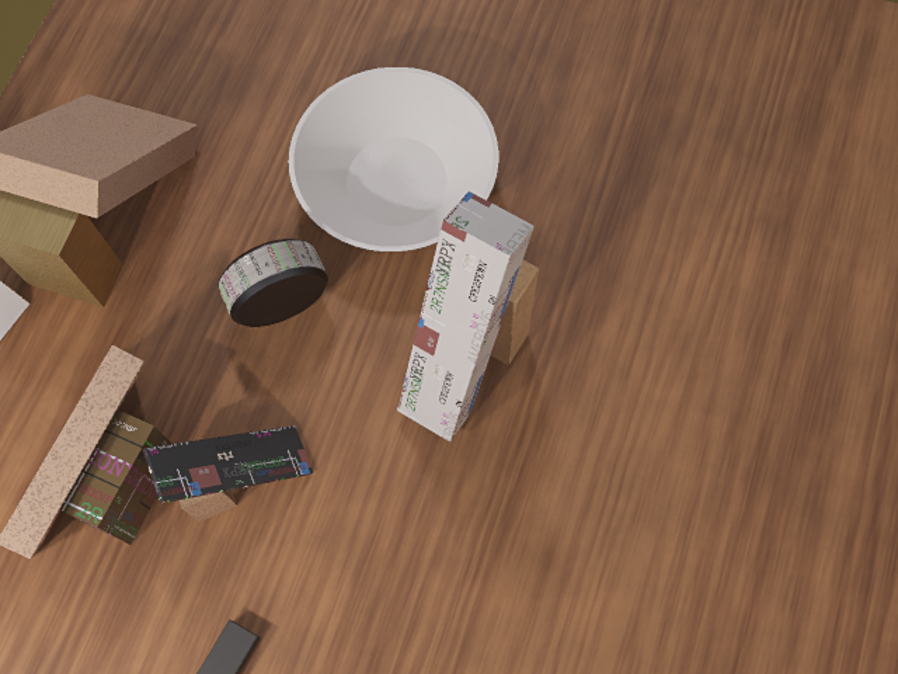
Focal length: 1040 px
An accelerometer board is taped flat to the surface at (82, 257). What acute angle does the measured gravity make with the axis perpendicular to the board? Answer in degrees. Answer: 90 deg
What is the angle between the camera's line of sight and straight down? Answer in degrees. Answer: 20 deg
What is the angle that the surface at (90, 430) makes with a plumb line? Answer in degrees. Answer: 67 deg
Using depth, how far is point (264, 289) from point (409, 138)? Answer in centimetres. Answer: 22 centimeters
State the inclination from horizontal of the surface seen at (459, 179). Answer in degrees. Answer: 46 deg
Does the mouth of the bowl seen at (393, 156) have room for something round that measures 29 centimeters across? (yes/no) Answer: no
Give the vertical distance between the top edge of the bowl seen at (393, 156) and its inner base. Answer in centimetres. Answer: 4 centimeters
